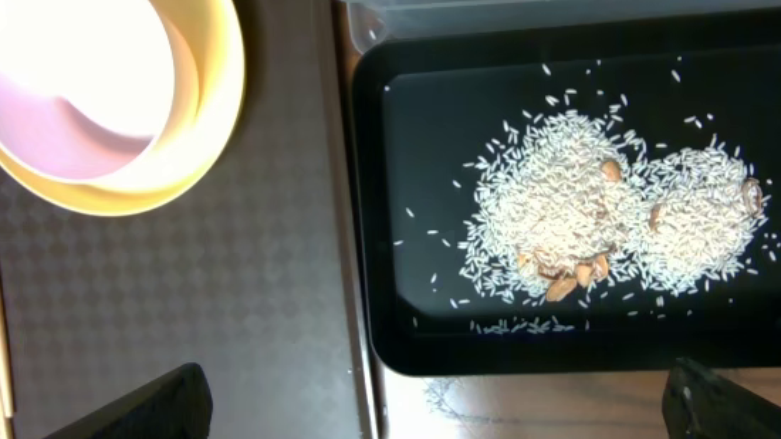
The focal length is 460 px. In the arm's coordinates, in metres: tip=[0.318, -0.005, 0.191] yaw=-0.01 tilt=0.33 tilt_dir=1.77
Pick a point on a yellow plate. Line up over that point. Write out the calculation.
Yellow plate: pixel (193, 0)
Going straight down, the gripper lands at: (451, 255)
Gap right in the image ≈ -0.157 m
Gap up in the image ≈ 0.155 m
Image right, in the arm's axes = (cos(yaw), sin(yaw)) = (cos(-0.01), sin(-0.01)) = (1.000, -0.010)
Image up, in the arm's axes = (-sin(yaw), cos(yaw)) = (0.010, 1.000)
Move = gap right · image right + gap up · image up = -0.157 · (1.000, -0.010) + 0.155 · (0.010, 1.000) = (-0.155, 0.157) m
Goal = tip + move = (0.318, -0.005) + (-0.155, 0.157) = (0.163, 0.152) m
Length of the move = √((-0.155)² + 0.157²) = 0.221 m
Lined up before the move (within 0.02 m)? 0.221 ≥ 0.02, so no
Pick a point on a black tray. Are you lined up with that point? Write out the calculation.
Black tray: pixel (780, 67)
Going straight down, the gripper lands at: (451, 255)
Gap right in the image ≈ 0.190 m
Gap up in the image ≈ 0.113 m
Image right, in the arm's axes = (cos(yaw), sin(yaw)) = (cos(-0.01), sin(-0.01)) = (1.000, -0.010)
Image up, in the arm's axes = (-sin(yaw), cos(yaw)) = (0.010, 1.000)
Move = gap right · image right + gap up · image up = 0.190 · (1.000, -0.010) + 0.113 · (0.010, 1.000) = (0.191, 0.111) m
Goal = tip + move = (0.318, -0.005) + (0.191, 0.111) = (0.509, 0.106) m
Length of the move = √(0.191² + 0.111²) = 0.221 m
Lined up (within 0.02 m)? 0.221 ≥ 0.02, so no
